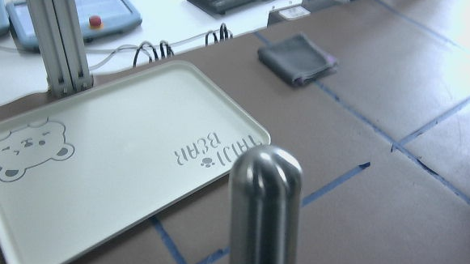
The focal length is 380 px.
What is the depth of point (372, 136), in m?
0.63
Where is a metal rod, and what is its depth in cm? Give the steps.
Position in the image: (266, 173)
Edge pixels: (230, 234), (296, 234)
Size in the image = 296 - 230 = 66 px
True size ~ 2.3 cm
Depth = focal length * true size / size in the image = 380 * 2.3 / 66 = 13.2 cm
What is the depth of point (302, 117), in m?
0.65
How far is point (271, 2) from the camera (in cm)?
118.2
